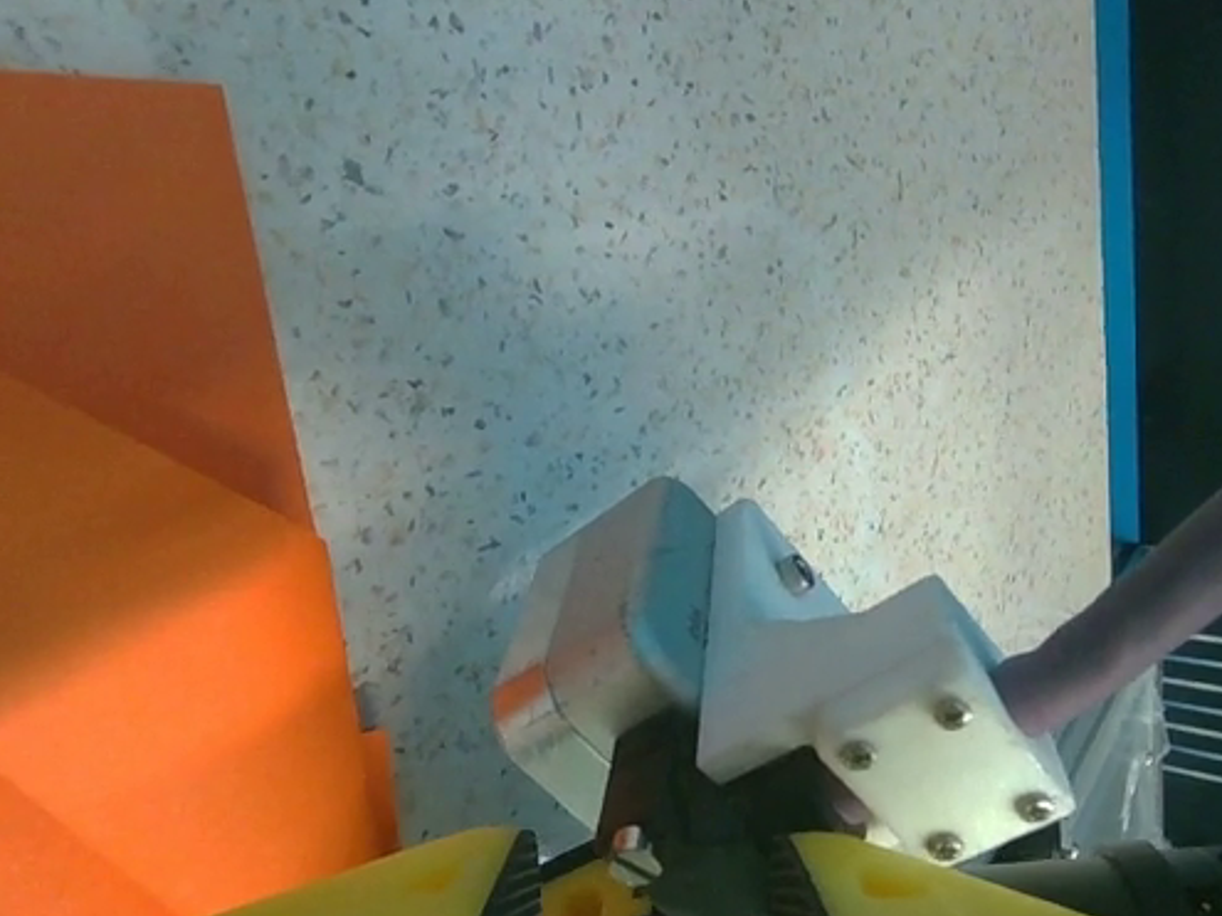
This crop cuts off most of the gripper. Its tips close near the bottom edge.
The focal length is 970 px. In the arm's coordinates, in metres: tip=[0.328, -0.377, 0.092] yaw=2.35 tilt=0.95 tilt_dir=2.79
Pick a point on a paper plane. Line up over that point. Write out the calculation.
Paper plane: pixel (53, 625)
Going straight down, the gripper lands at: (652, 874)
Offset right in the image ≈ -0.025 m
Offset up in the image ≈ 0.018 m
Image right, in the arm's axes = (cos(yaw), sin(yaw)) = (cos(2.35), sin(2.35)) = (-0.703, 0.711)
Image up, in the arm's axes = (-sin(yaw), cos(yaw)) = (-0.711, -0.703)
Move = offset right × image right + offset up × image up = -0.025 × (-0.703, 0.711) + 0.018 × (-0.711, -0.703) = (0.005, -0.030) m
New position = tip + move = (0.328, -0.377) + (0.005, -0.030) = (0.333, -0.407) m
Length of the move = √(0.005² + (-0.030)²) = 0.030 m
Lined up before the move (within 0.02 m)? 0.030 ≥ 0.02, so no
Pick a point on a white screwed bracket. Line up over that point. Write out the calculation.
White screwed bracket: pixel (889, 699)
Going straight down, the gripper lands at: (652, 874)
Offset right in the image ≈ 0.006 m
Offset up in the image ≈ 0.021 m
Image right, in the arm's axes = (cos(yaw), sin(yaw)) = (cos(2.35), sin(2.35)) = (-0.703, 0.711)
Image up, in the arm's axes = (-sin(yaw), cos(yaw)) = (-0.711, -0.703)
Move = offset right × image right + offset up × image up = 0.006 × (-0.703, 0.711) + 0.021 × (-0.711, -0.703) = (-0.019, -0.010) m
New position = tip + move = (0.328, -0.377) + (-0.019, -0.010) = (0.309, -0.387) m
Length of the move = √((-0.019)² + (-0.010)²) = 0.021 m
Lined up before the move (within 0.02 m)? 0.021 ≥ 0.02, so no
